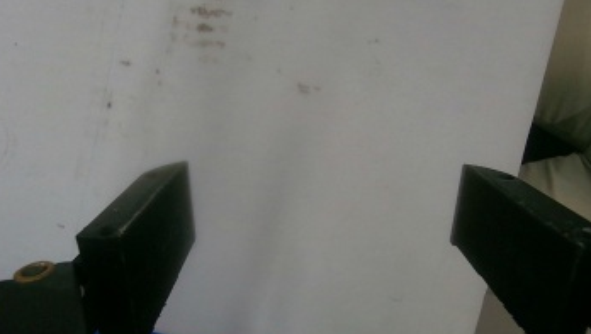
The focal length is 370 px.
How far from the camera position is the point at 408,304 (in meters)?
0.264

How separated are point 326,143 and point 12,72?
0.227m

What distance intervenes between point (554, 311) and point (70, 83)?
0.957 feet

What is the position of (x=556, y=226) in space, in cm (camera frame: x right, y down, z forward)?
(5.0, 1.1, 7.1)

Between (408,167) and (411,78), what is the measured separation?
0.062 m

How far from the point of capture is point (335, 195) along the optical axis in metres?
0.261

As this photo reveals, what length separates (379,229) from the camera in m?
0.262

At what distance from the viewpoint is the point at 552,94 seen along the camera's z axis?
42.3 centimetres

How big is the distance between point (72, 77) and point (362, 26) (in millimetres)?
207

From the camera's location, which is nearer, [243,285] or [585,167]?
[243,285]

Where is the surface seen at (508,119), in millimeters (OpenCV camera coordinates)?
(150, -33, 262)

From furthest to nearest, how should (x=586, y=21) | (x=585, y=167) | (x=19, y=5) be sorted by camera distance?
(x=585, y=167) > (x=586, y=21) > (x=19, y=5)

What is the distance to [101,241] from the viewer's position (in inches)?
2.58

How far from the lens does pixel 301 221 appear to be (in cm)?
26.1

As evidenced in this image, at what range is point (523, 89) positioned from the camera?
0.262 m

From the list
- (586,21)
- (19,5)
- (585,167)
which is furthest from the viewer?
(585,167)

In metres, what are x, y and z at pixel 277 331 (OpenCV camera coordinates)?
(-0.013, 0.119, 0.263)

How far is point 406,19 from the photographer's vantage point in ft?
0.849

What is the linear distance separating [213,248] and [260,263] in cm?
3.6

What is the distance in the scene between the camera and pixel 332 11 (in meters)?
0.257

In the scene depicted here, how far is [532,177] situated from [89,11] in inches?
18.16

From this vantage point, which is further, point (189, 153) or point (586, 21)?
point (586, 21)
